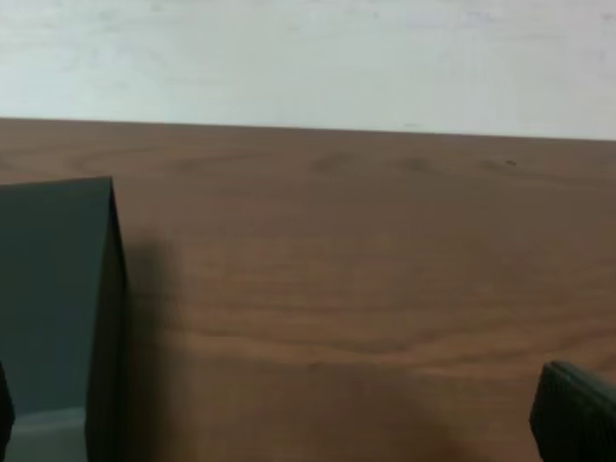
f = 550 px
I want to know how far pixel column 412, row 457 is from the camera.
Estimated at 27.9cm.
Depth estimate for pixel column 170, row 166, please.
That's 51.8cm.
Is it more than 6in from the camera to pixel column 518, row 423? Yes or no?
yes
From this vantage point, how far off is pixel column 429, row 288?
About 38.8cm from the camera.
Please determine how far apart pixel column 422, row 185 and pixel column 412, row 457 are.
Somewhere around 28.5cm.
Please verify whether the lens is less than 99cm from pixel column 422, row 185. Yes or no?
yes
